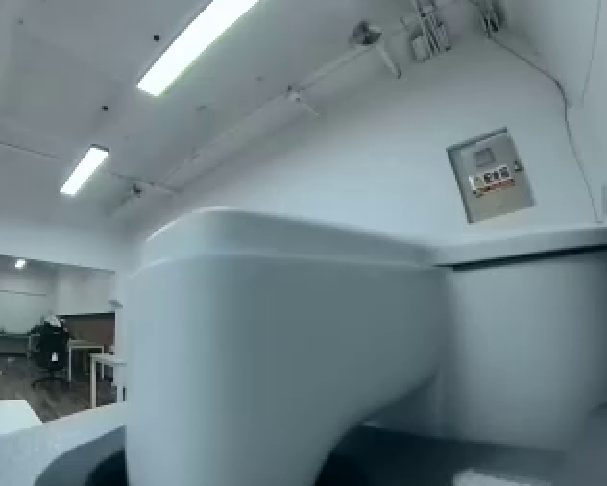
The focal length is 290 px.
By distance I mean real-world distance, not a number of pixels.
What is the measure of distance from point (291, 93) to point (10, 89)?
2.642m

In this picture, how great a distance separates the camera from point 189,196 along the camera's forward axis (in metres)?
3.529

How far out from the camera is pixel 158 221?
12.640 feet

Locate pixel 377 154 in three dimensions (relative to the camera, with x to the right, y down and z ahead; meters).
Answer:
(0.582, -0.663, 2.303)

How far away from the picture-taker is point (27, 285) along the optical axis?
3.922 metres

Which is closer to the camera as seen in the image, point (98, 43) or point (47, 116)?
point (98, 43)

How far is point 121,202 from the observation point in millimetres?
3847

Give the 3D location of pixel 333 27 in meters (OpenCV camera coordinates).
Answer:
(0.341, -1.635, 2.069)

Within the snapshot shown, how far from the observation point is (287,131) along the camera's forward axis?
2.788m

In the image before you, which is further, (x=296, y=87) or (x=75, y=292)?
(x=75, y=292)

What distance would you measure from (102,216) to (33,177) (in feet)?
4.422

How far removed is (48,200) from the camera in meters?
3.233

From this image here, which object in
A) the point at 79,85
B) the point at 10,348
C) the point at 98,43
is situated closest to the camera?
the point at 98,43

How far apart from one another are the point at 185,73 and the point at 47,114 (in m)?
1.619

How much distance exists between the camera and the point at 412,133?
85.73 inches

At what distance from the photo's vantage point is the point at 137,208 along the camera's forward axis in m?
4.072

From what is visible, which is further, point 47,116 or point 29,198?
point 29,198

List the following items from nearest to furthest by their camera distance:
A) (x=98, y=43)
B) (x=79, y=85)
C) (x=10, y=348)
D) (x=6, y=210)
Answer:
(x=98, y=43), (x=79, y=85), (x=6, y=210), (x=10, y=348)

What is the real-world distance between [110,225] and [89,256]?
69.0 centimetres

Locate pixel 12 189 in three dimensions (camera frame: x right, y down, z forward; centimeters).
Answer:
(-407.4, -87.2, 274.4)

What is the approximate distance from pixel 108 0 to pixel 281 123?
185.1 centimetres

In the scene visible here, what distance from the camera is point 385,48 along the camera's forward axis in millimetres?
1994

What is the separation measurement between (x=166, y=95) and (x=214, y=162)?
1017 mm
